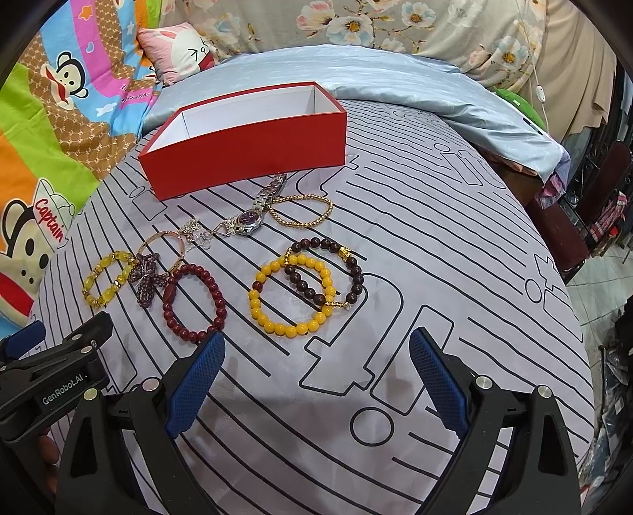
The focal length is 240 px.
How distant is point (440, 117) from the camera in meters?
0.43

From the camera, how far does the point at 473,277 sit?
0.574 ft

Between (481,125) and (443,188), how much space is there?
0.38 meters

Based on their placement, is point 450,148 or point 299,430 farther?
point 450,148

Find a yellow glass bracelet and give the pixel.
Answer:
(105, 283)

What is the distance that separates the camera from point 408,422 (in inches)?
4.66

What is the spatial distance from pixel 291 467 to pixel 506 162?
67.2 centimetres

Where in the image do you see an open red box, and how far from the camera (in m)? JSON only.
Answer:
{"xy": [245, 147], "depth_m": 0.228}

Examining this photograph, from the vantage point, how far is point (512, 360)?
0.434 feet

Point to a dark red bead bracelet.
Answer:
(194, 302)

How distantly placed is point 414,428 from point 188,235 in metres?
0.24

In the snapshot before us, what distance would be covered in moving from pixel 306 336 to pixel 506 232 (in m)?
0.23

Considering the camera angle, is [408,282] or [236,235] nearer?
[408,282]

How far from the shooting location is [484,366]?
13.3cm

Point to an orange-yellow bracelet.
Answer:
(290,297)

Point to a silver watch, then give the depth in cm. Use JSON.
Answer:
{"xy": [253, 222], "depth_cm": 20.9}

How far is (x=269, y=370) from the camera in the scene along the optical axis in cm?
14.1

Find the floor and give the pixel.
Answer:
[601,285]

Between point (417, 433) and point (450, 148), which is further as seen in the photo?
point (450, 148)

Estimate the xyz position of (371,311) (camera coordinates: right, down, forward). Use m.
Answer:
(0.037, 0.030, 0.164)

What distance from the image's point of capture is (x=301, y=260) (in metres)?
0.18

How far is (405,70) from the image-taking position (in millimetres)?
621

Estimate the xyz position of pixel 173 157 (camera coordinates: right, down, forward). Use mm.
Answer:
(-151, -115, 207)
